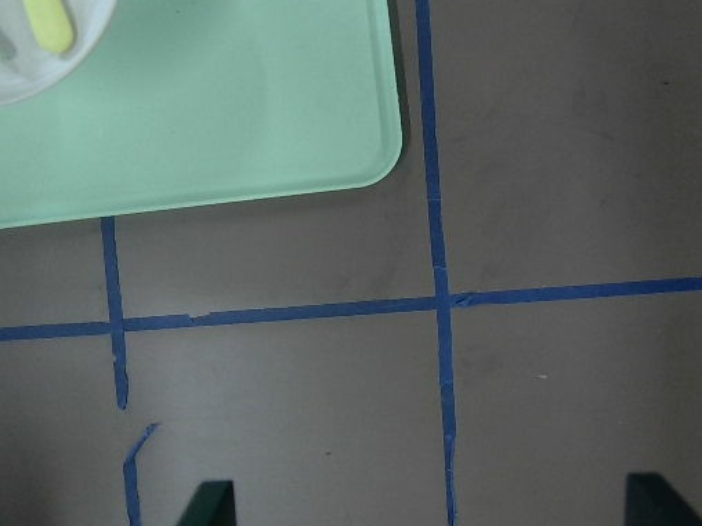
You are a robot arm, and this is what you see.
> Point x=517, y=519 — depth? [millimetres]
491 mm.
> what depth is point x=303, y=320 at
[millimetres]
485 mm.
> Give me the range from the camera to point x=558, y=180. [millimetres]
471 mm.
